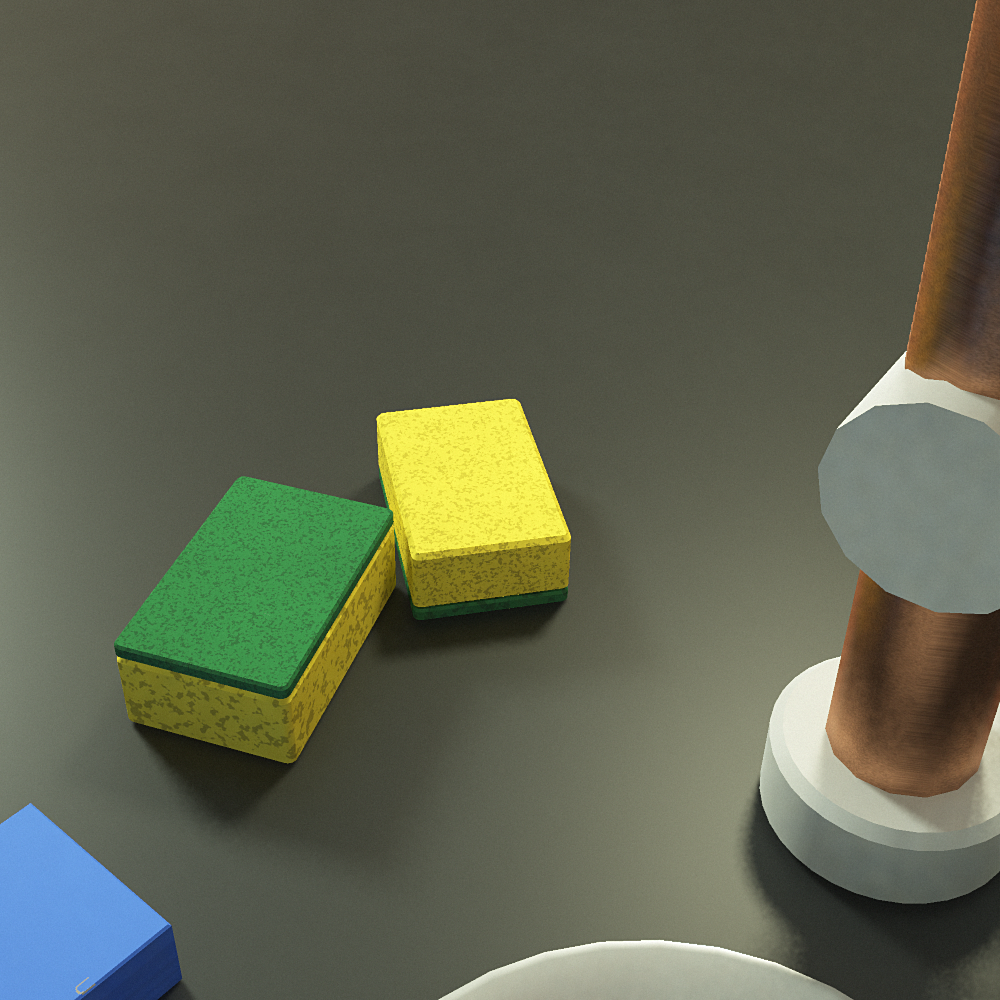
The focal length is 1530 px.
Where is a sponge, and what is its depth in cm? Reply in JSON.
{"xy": [259, 618], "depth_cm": 54.2}
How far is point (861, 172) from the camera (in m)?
0.90
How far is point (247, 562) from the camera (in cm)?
56.6
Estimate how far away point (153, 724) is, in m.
0.55
